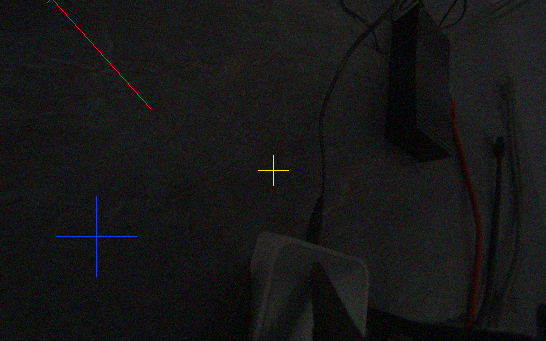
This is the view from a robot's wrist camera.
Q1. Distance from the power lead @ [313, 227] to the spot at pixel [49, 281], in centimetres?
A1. Approx. 12.1 cm

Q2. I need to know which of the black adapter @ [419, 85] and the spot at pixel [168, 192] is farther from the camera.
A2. The black adapter @ [419, 85]

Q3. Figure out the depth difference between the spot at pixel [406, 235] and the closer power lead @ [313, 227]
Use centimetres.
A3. Approx. 5.3 cm

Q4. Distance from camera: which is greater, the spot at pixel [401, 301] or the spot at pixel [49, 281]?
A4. The spot at pixel [401, 301]

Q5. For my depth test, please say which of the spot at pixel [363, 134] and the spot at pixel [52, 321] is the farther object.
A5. The spot at pixel [363, 134]

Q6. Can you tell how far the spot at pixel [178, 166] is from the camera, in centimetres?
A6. Approx. 9.7 cm

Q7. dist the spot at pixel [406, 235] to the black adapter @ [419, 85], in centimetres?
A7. Approx. 12.9 cm

